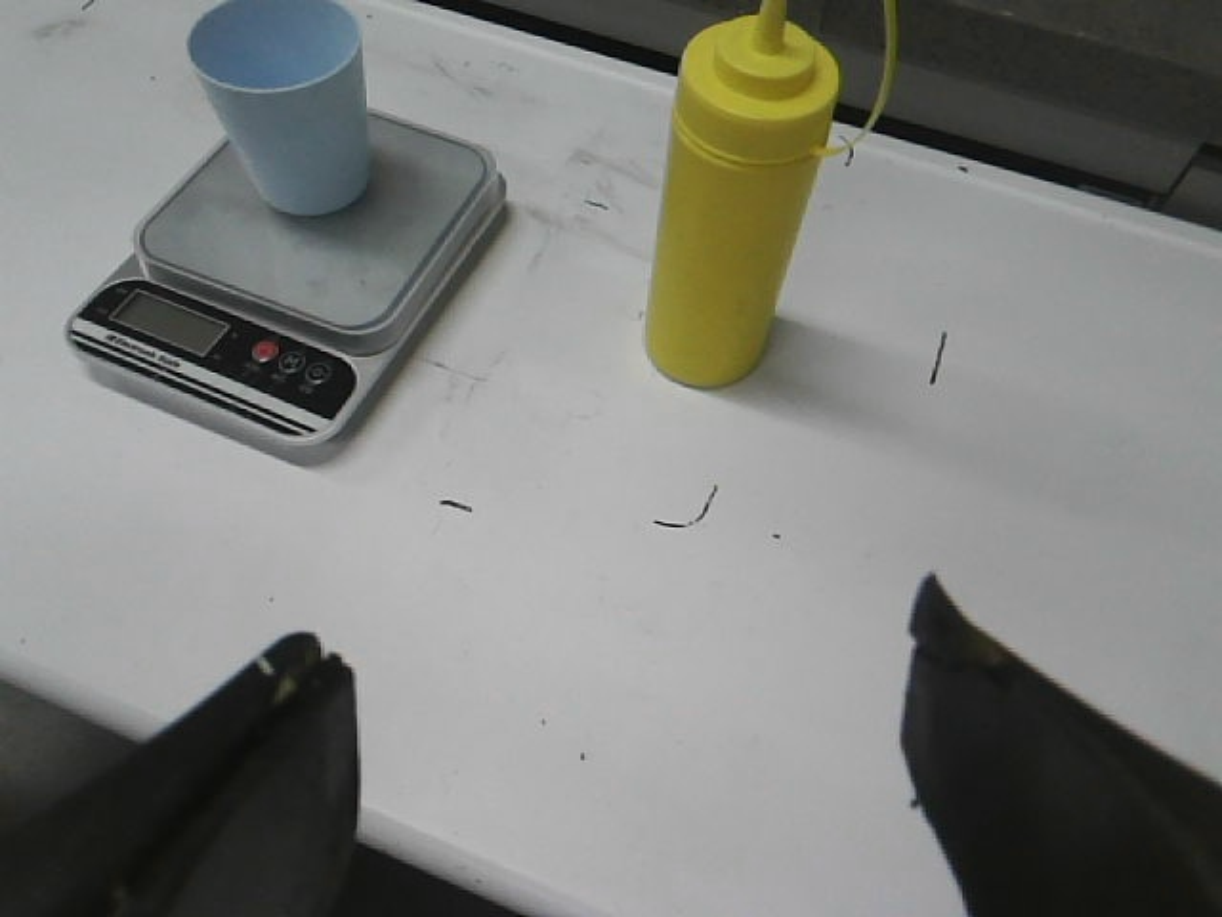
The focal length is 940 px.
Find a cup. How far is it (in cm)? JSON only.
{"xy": [277, 62], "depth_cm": 45.1}
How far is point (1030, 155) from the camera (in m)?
0.58
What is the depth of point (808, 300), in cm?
51.3
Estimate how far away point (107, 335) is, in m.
0.45
